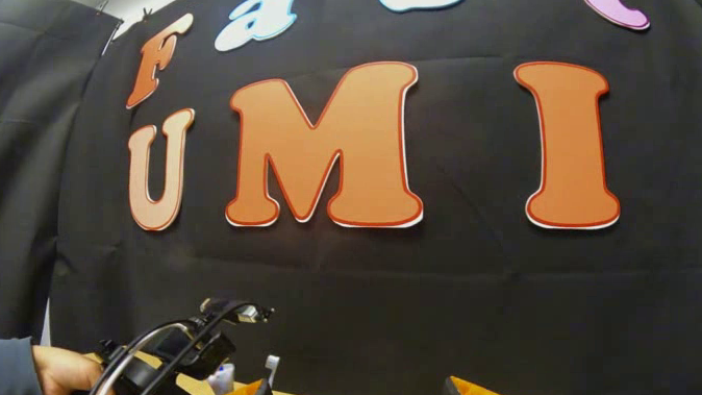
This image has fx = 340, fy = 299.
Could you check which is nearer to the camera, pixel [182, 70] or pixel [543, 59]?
Pixel [543, 59]
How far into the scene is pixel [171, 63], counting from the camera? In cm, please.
77.9 centimetres
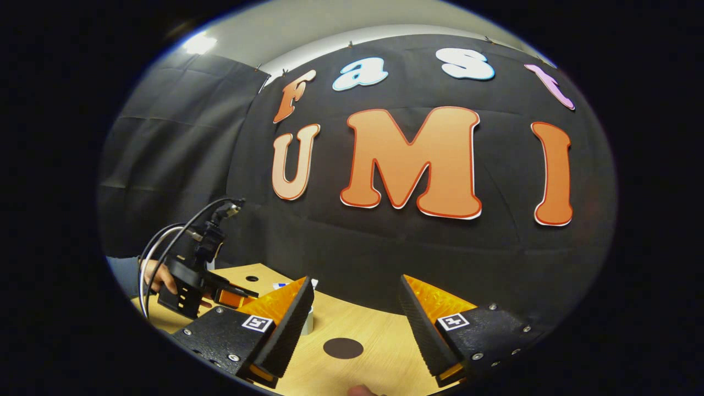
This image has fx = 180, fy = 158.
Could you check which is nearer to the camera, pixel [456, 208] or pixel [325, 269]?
Pixel [456, 208]
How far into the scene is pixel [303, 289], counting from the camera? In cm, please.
12.0 centimetres
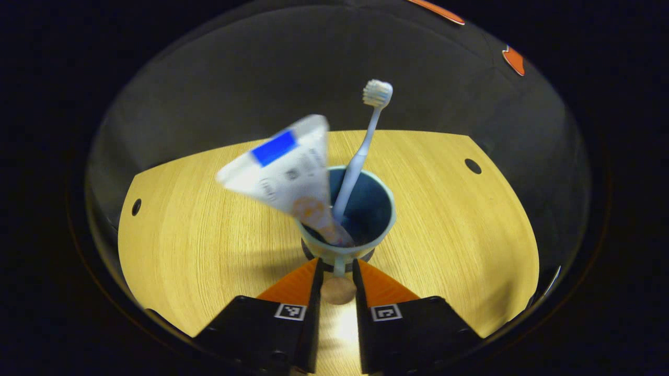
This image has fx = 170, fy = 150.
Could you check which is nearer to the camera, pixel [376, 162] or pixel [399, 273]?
Pixel [399, 273]
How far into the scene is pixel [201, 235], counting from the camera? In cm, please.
24.5 centimetres
